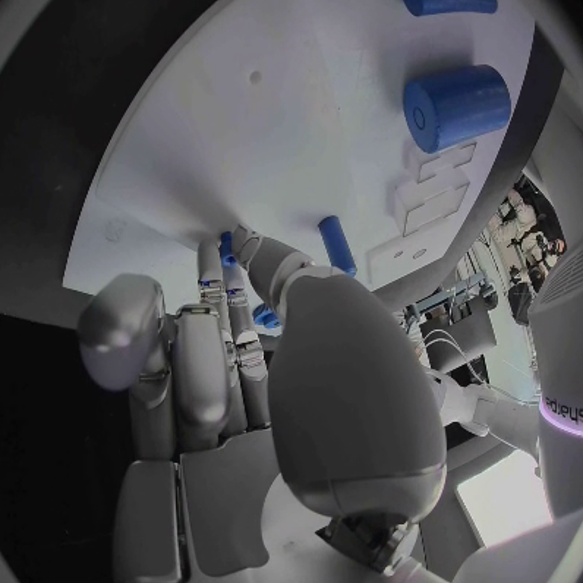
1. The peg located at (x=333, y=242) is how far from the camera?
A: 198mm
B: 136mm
B
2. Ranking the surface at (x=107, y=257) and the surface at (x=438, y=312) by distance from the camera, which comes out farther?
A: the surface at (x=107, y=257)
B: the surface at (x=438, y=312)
B
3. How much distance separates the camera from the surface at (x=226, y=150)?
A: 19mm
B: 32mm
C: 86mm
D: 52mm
C
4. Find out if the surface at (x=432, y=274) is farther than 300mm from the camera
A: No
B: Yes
B
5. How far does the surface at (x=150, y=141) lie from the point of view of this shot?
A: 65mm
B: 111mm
A
